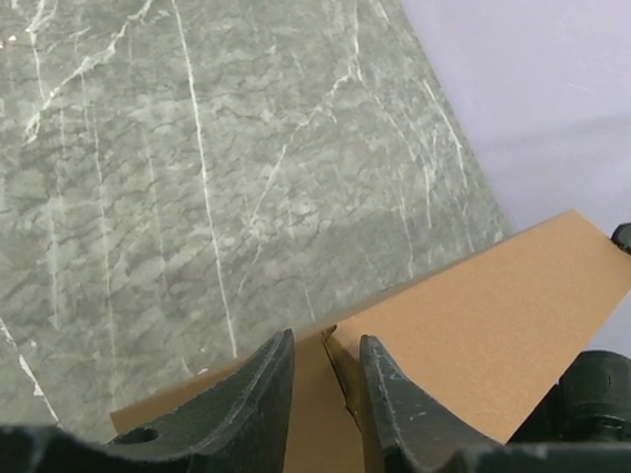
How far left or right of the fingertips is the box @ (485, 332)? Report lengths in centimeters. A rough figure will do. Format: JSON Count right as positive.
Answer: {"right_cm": 6}
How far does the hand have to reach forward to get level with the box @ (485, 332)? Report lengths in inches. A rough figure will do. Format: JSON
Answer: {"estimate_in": 1}
